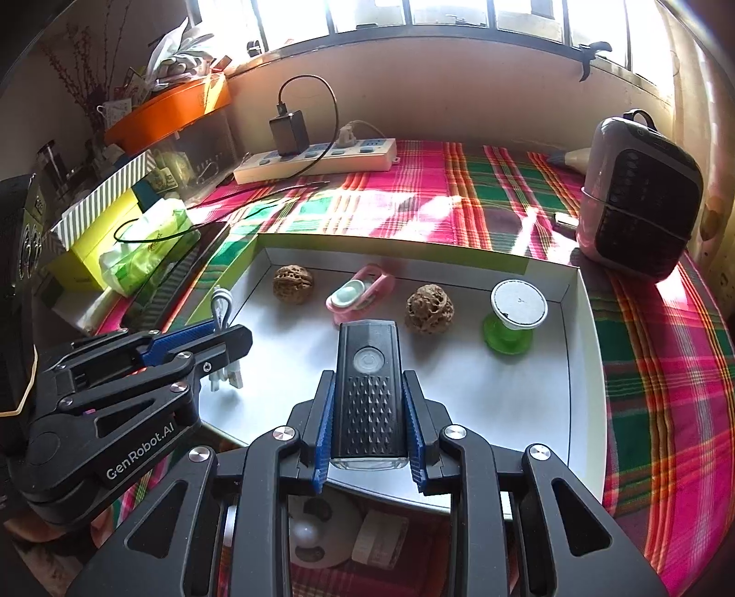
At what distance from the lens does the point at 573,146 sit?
0.34 m

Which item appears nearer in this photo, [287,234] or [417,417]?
[417,417]

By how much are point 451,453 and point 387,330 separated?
0.209 feet

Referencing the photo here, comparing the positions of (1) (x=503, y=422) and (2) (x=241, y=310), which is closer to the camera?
(1) (x=503, y=422)

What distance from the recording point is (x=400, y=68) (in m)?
0.34

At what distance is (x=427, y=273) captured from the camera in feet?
0.62

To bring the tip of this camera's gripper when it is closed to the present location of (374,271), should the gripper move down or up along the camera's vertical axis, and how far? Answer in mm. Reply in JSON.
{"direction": "up", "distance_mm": 60}

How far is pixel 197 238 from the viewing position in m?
0.31

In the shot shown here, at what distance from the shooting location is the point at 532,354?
0.15 metres

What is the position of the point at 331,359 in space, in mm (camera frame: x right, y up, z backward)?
(-21, -31, -169)

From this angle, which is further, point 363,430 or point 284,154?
point 284,154

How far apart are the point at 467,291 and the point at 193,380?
0.559 ft

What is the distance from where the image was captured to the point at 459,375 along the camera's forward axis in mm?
150

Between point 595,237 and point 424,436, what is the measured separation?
214mm

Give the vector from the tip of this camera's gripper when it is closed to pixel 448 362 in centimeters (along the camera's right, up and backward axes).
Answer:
(4.7, 0.5, -2.7)

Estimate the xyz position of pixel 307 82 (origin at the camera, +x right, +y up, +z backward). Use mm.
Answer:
(-106, 415, -389)

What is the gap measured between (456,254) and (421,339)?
0.190 ft

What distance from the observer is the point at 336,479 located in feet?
0.40

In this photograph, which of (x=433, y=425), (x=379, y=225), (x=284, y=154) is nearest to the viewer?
(x=433, y=425)

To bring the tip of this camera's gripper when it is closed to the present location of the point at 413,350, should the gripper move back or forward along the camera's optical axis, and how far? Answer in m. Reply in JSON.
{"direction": "forward", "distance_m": 0.036}

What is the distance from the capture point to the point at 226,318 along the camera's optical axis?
0.15m

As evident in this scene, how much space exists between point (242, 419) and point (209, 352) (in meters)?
0.05

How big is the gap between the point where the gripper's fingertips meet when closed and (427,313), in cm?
5.2

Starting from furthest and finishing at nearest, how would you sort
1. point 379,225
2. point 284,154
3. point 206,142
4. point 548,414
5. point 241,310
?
point 206,142 → point 284,154 → point 379,225 → point 241,310 → point 548,414

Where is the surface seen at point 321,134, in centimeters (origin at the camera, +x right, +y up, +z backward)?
(-8.5, 33.4, -46.5)

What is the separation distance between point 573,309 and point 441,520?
145mm

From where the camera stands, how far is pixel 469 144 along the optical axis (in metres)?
0.38
